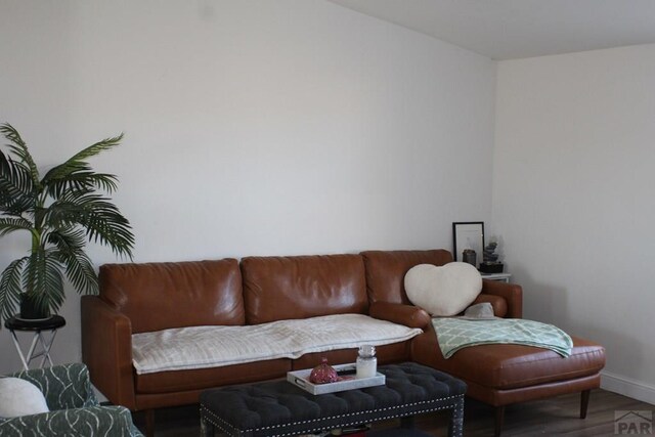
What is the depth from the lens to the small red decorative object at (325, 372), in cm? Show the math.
Edge pixels: (308, 376), (338, 376)
Actual span across the view ≈ 12.9 cm
Apparent span = 338 − 308 = 30 px
Focal length ≈ 760 px
Distance from the camera = focal length × actual span ÷ apparent span = 760 × 12.9 ÷ 30 = 326.8 cm
